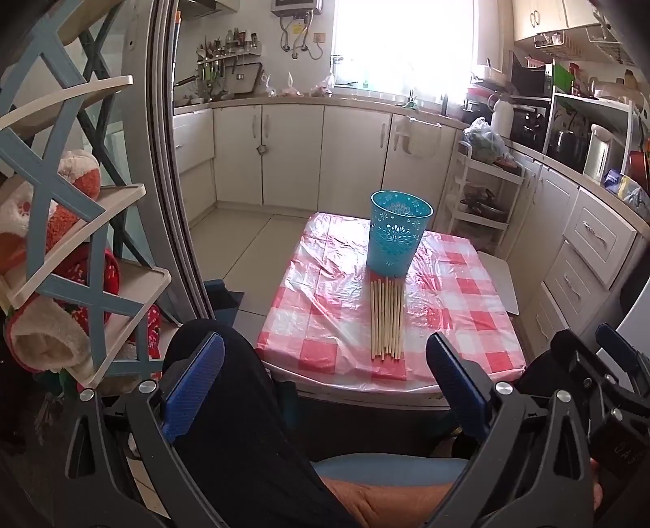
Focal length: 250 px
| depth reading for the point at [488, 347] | 37 cm |
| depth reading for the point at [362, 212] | 150 cm |
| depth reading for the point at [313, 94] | 136 cm |
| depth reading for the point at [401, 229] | 45 cm |
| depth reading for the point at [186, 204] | 131 cm |
